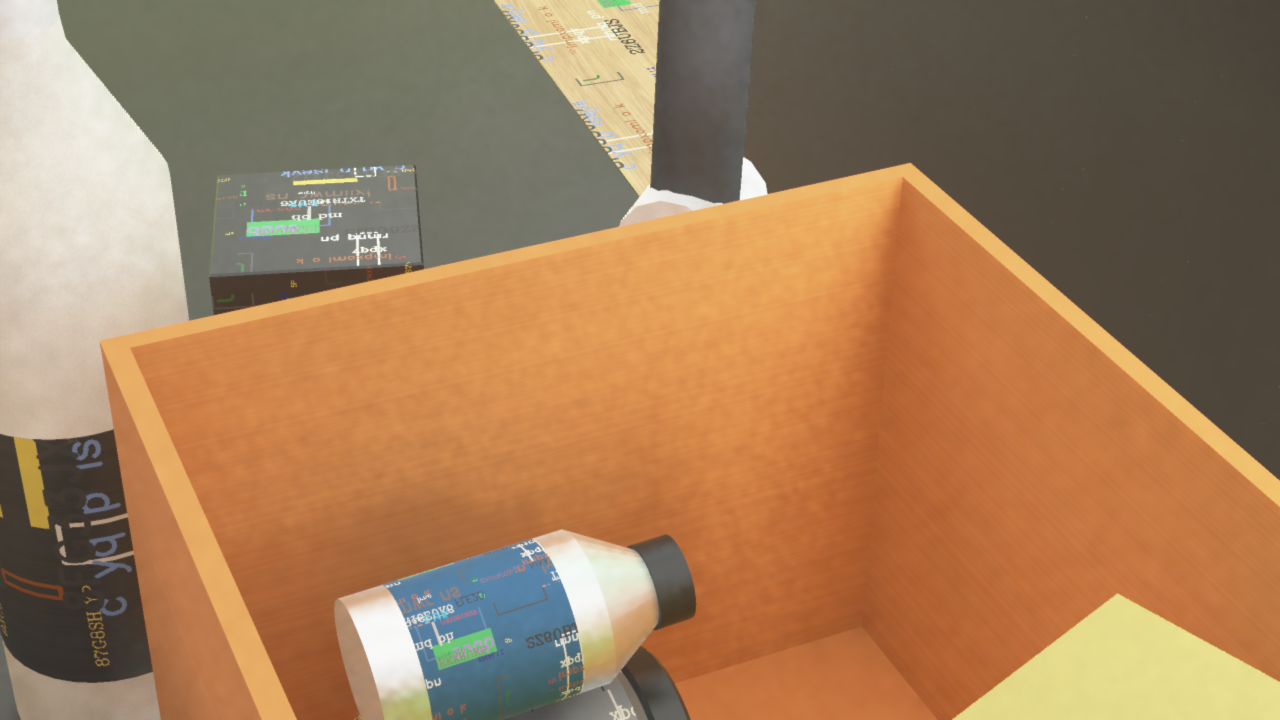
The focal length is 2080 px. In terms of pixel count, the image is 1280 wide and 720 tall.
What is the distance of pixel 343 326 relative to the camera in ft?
2.27

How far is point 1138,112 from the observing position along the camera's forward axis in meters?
1.29

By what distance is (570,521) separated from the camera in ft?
2.56

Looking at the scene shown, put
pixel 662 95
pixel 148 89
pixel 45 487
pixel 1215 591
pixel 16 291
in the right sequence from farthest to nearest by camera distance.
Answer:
pixel 148 89, pixel 662 95, pixel 45 487, pixel 16 291, pixel 1215 591

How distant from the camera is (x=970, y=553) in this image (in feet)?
2.55

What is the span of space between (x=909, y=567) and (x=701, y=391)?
122mm

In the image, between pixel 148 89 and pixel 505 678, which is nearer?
pixel 505 678

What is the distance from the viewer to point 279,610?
74.4 centimetres

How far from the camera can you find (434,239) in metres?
1.16

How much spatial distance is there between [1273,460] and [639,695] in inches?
25.03

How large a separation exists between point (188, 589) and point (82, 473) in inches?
6.26

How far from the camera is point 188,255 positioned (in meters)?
1.14

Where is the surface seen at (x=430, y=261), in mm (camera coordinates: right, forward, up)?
(-114, 1135, 54)

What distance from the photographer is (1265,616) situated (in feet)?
2.03

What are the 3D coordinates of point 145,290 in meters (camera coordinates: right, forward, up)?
(-0.172, 0.721, 0.024)

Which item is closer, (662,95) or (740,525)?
(740,525)

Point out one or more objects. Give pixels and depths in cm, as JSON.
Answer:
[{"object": "bottle", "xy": [509, 627], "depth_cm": 66.0}]

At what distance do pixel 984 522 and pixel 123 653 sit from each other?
0.33 meters
